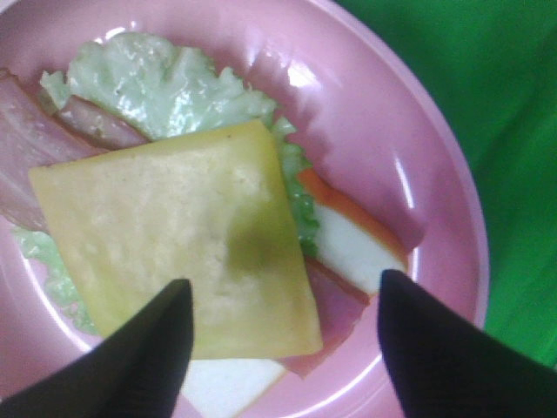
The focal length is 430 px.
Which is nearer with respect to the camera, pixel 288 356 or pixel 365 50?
pixel 365 50

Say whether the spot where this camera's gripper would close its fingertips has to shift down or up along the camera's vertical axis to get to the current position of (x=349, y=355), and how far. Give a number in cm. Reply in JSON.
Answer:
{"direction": "down", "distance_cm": 3.5}

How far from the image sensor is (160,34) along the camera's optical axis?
154 millimetres

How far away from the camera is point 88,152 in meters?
0.14

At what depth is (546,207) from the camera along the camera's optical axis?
0.506 ft

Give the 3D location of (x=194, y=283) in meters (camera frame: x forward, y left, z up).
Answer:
(0.146, 0.028, -0.030)

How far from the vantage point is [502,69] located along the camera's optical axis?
145mm

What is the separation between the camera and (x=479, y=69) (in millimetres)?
147

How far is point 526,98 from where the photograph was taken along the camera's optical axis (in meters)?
0.15

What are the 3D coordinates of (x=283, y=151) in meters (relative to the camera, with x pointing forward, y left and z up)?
(0.139, -0.001, 0.013)

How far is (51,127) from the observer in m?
0.14

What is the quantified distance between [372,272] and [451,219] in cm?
3.0

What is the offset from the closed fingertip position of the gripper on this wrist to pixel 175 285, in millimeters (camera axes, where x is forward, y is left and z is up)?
(-9, 27, 8)

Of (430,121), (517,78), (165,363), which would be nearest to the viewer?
(165,363)

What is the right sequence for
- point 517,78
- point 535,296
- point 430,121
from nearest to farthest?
point 430,121
point 517,78
point 535,296

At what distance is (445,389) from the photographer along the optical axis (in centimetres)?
8.0

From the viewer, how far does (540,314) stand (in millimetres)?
167

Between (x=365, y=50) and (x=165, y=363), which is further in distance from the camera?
(x=365, y=50)

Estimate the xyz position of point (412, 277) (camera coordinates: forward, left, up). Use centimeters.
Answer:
(16.2, -5.0, -3.1)

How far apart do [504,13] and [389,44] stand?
0.118ft

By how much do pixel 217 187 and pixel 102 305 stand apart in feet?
0.23

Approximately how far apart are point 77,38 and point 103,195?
5.7cm

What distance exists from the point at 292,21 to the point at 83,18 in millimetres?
73

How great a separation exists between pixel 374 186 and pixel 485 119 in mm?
43

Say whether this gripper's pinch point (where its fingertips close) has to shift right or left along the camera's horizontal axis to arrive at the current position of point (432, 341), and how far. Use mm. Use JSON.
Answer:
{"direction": "right", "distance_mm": 30}

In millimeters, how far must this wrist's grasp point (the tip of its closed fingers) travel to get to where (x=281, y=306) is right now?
23

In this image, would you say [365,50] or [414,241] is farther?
[414,241]
